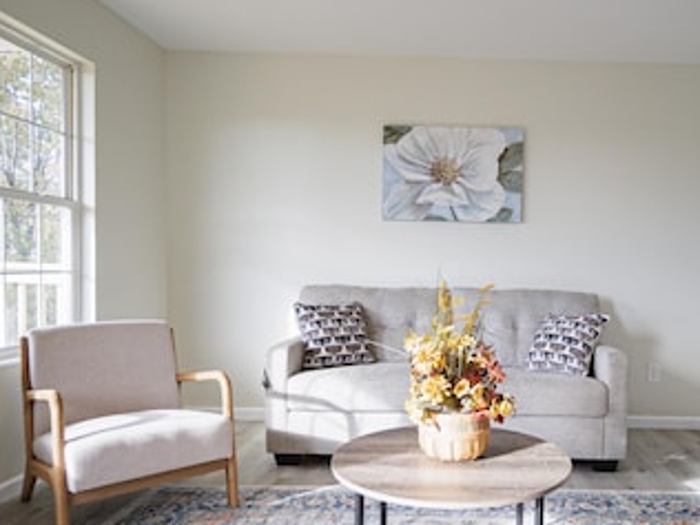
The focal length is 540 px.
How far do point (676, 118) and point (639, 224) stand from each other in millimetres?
793

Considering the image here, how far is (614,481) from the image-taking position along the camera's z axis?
2.59m

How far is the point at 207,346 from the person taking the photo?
412cm

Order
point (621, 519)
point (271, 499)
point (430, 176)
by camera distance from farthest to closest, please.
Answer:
point (430, 176), point (271, 499), point (621, 519)

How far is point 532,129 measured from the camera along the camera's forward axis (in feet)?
12.0

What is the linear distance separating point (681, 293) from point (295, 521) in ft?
9.58

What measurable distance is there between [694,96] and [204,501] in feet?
12.8

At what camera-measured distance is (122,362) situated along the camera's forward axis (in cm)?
282

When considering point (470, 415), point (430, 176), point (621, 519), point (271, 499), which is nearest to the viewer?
point (470, 415)

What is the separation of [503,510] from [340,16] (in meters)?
2.84

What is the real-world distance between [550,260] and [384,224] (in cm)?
121

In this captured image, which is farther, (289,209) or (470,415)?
(289,209)

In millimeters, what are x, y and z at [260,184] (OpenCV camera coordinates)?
(-570, -535, 4056)

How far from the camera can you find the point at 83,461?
7.41 ft

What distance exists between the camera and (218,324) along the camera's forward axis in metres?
4.11

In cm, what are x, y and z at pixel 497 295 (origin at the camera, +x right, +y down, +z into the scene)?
(102, 23, 351)

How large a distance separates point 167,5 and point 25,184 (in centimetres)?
126

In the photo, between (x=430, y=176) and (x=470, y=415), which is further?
(x=430, y=176)

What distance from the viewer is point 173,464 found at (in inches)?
94.9

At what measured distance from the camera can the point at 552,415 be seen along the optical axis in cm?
277

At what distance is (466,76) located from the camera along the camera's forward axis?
3748 mm

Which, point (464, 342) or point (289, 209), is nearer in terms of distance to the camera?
point (464, 342)

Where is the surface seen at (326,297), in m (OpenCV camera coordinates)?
(-0.11, 0.24, 3.67)
